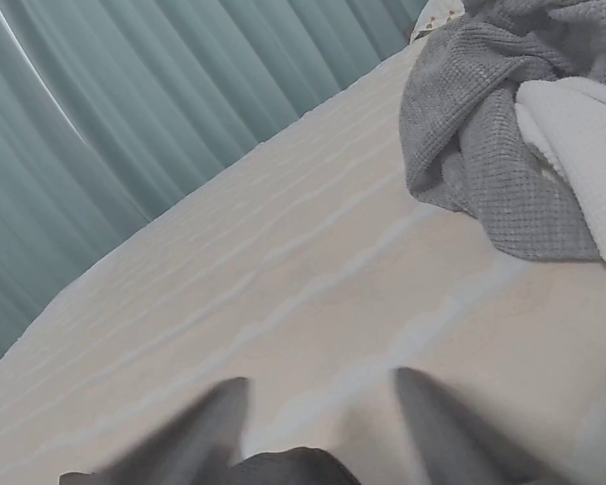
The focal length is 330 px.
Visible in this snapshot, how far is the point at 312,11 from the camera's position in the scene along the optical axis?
43.15 inches

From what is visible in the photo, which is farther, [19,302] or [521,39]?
[19,302]

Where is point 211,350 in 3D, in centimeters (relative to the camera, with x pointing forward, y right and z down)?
(21.5, -6.0, 7.2)

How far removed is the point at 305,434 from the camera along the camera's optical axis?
0.412 ft

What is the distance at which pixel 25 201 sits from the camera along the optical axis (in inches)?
51.10

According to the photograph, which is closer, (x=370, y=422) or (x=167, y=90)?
(x=370, y=422)

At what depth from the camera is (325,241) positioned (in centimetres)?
24.3

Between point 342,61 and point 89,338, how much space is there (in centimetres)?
122.8

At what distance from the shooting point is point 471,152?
15.5 centimetres

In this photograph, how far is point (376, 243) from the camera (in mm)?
203

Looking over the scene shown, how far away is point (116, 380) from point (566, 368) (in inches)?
11.98

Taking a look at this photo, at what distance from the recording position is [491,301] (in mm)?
121

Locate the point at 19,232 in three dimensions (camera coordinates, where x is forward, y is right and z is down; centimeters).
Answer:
(136.2, -139.4, -1.6)

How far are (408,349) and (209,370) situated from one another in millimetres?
126

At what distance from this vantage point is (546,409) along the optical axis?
79 mm

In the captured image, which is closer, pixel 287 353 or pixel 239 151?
pixel 287 353

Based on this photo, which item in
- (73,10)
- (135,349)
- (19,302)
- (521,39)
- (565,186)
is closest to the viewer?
(565,186)

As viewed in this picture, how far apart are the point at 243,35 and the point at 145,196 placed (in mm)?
772

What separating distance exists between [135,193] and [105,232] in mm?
252

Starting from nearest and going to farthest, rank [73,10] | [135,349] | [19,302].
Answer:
[135,349], [73,10], [19,302]

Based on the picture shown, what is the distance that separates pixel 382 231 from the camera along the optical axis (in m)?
0.208

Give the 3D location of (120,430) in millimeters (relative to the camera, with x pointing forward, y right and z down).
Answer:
(196, -121, 128)

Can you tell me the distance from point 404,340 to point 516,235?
6.3 cm
